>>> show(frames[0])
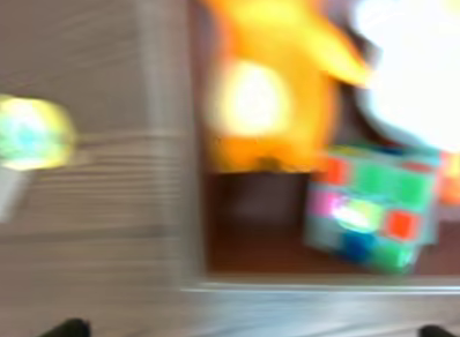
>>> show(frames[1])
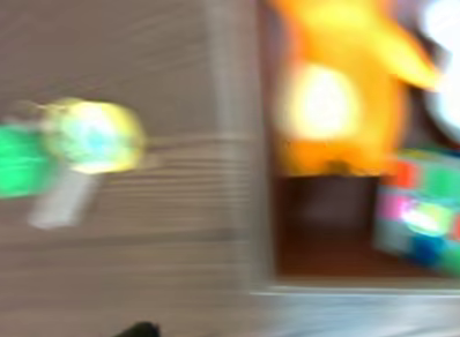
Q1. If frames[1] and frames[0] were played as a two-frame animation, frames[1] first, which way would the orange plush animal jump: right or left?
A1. Left

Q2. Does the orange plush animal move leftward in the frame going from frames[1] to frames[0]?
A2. Yes

